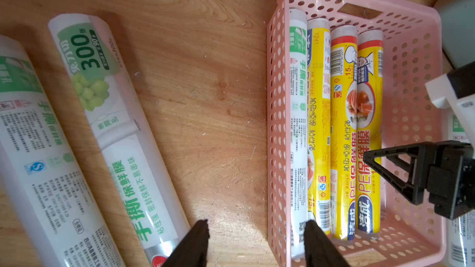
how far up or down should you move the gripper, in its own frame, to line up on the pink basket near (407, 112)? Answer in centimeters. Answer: Down 2.2 centimeters
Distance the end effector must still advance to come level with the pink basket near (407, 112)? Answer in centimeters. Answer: 21.4 centimeters
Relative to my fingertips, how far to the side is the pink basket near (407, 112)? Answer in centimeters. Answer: Right 26.1 centimeters
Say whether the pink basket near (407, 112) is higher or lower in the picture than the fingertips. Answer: Higher
